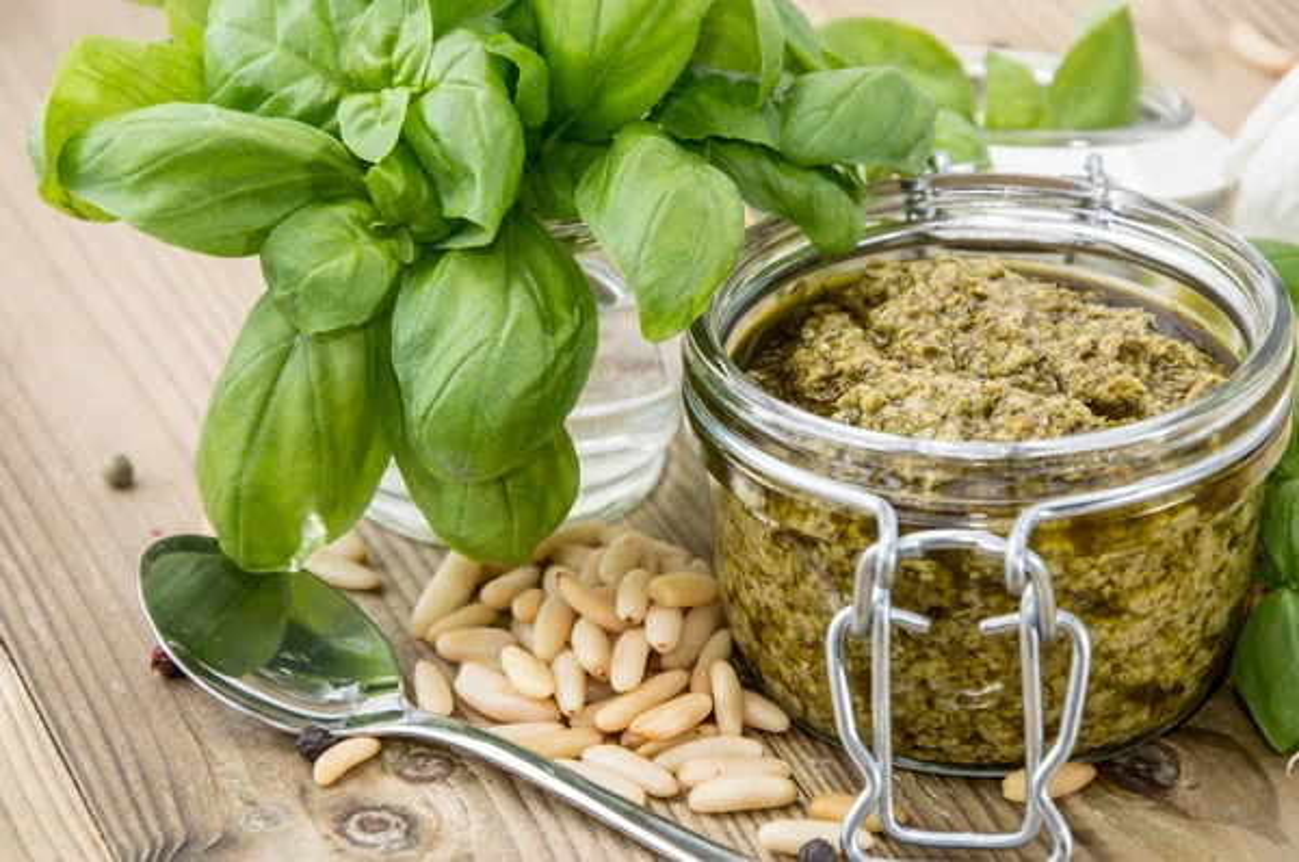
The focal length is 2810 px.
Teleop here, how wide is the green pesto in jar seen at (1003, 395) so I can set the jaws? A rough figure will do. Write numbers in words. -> Eighty-five millimetres.
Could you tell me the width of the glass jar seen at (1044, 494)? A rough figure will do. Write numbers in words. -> Ninety-seven millimetres.
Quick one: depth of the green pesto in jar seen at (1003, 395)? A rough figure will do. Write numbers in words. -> Four hundred twenty-four millimetres.
